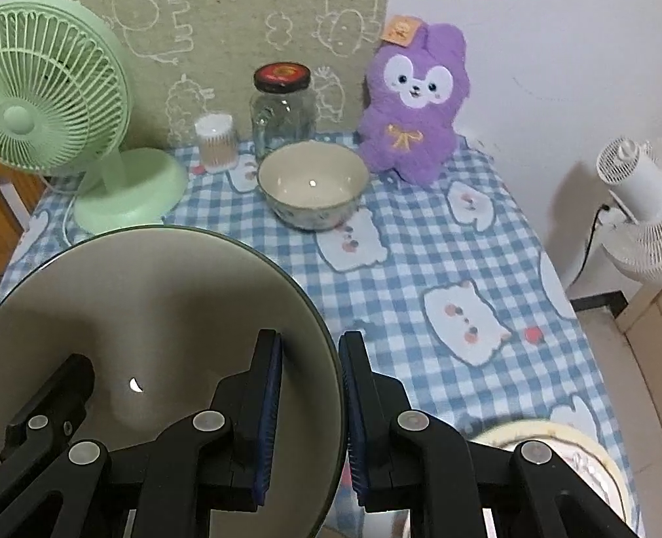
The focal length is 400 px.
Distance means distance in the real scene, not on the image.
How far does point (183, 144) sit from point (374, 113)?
0.981 feet

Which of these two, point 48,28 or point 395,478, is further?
point 48,28

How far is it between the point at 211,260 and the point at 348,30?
47.6 cm

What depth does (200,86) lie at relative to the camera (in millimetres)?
511

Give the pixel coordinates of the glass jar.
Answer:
(283, 110)

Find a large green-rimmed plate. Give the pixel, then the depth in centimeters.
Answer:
[154, 336], 14.5 centimeters

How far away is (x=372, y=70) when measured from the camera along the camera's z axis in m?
0.487

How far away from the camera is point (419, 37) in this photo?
0.454 metres

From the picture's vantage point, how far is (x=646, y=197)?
527 mm

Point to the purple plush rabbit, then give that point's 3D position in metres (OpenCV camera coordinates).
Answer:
(412, 100), at (0.105, -0.210, 0.470)

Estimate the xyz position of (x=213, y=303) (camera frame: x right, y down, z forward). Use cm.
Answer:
(-4.1, 1.2, 13.6)

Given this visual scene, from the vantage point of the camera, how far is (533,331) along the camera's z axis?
0.398 metres

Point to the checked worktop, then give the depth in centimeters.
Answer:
(494, 251), 47.0 centimeters

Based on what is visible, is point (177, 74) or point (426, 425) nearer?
point (426, 425)

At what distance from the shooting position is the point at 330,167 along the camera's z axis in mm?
481

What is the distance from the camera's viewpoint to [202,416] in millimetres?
80

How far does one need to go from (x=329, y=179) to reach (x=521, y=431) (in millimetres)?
352

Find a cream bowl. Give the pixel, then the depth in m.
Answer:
(312, 183), 0.486 m

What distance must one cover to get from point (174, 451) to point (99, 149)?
1.273 ft

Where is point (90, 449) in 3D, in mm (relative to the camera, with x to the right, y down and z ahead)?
(-48, 38, 65)

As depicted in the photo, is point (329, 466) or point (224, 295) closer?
point (329, 466)

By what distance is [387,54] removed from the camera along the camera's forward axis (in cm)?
46.5

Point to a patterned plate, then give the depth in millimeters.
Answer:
(579, 454), 265 millimeters
